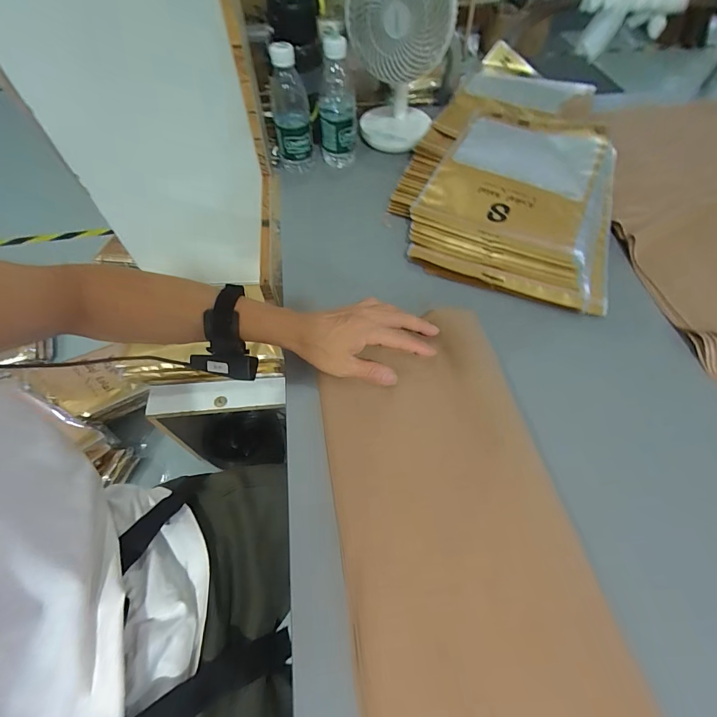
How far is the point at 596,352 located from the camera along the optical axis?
472 mm

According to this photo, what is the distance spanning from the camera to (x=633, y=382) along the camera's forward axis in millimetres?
475

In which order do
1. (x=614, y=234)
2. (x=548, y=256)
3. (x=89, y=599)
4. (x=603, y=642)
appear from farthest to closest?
(x=614, y=234) → (x=548, y=256) → (x=603, y=642) → (x=89, y=599)

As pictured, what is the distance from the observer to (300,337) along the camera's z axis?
394 millimetres

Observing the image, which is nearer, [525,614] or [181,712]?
[181,712]

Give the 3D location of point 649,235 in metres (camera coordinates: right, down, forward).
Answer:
(0.418, -0.177, 0.519)

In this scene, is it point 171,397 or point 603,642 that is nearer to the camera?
point 603,642

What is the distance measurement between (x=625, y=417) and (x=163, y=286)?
2.006ft

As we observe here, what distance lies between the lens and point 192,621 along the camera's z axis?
362 mm

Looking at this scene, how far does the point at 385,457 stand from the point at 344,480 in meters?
0.06

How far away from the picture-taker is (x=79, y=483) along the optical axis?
0.34 m

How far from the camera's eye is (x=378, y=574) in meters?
0.40

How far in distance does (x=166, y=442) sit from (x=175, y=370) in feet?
1.33

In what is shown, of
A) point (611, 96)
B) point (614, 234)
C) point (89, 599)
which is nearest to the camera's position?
point (89, 599)

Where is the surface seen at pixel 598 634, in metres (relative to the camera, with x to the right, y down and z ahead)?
(0.227, 0.261, 0.341)

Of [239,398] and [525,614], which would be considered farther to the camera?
[239,398]

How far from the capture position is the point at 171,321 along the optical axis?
380 millimetres

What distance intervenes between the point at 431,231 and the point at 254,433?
2.242ft

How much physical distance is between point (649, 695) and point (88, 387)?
1.25 m

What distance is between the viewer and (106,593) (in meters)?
0.31

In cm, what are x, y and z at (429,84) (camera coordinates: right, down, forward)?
(15.0, -57.6, 75.8)

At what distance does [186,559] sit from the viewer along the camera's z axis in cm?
40.7

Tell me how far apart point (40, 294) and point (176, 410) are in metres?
0.52
